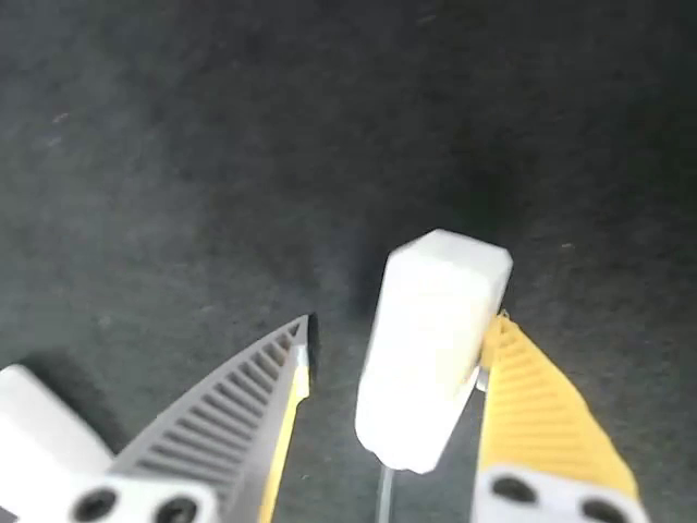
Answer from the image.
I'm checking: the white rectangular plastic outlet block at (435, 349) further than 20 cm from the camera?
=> no
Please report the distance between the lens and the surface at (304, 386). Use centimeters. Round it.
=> 12 cm
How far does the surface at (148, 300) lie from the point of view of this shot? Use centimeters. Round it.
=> 15 cm
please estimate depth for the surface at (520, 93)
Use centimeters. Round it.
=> 11 cm
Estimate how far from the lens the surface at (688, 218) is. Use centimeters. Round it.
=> 12 cm
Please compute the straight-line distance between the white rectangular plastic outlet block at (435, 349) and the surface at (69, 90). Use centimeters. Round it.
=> 11 cm
